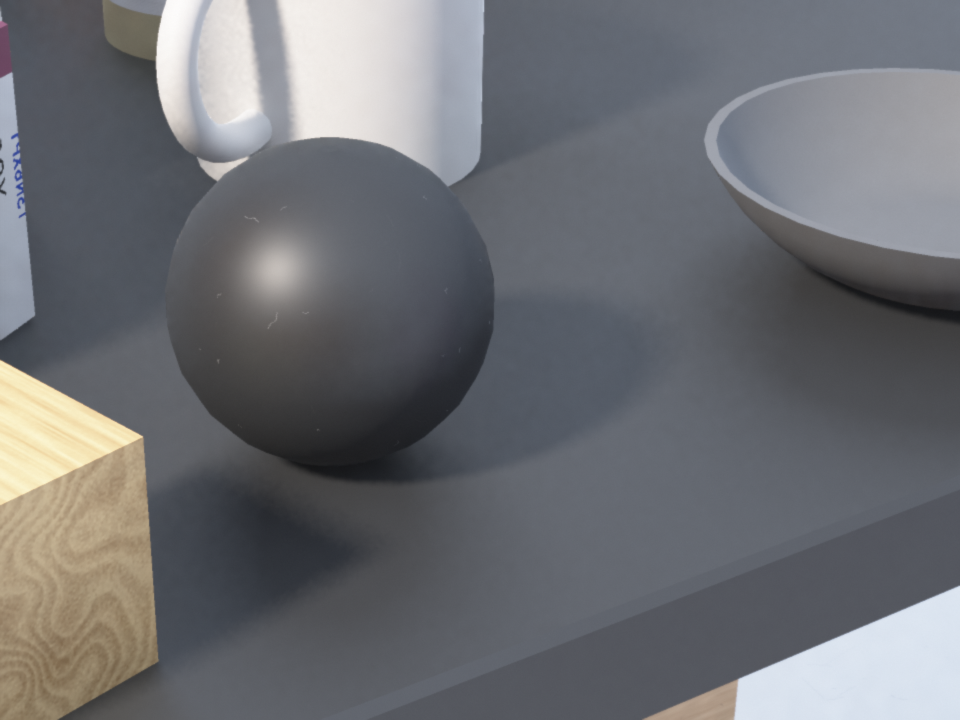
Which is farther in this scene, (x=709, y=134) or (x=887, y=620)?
(x=887, y=620)

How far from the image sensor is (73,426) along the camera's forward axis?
33.9 cm

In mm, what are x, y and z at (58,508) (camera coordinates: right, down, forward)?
(-68, 24, 327)

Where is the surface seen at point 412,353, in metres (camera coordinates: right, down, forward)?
(-0.013, -0.001, 0.384)

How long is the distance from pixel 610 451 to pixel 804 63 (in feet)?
0.831

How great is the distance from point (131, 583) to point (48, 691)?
23mm

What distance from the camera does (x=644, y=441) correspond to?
1.410ft

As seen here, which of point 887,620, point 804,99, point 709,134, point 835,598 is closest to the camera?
point 835,598

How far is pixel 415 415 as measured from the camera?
394 millimetres

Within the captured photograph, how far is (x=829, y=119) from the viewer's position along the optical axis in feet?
1.790

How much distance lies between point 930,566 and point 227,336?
0.156 m

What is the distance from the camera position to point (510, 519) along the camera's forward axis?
402mm

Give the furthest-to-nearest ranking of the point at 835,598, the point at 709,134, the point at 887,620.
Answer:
1. the point at 887,620
2. the point at 709,134
3. the point at 835,598

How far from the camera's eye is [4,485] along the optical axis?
322 millimetres

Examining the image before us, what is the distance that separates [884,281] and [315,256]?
15.1 cm

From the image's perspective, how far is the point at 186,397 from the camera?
17.41 inches

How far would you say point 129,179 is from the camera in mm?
547

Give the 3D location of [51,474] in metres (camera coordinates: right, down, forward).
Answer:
(-0.069, 0.018, 0.325)

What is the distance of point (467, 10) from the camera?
0.531 meters

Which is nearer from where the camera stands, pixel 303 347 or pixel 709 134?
pixel 303 347

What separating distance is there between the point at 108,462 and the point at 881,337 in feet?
0.695

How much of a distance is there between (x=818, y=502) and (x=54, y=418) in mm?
158

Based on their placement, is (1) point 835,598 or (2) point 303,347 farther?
(1) point 835,598
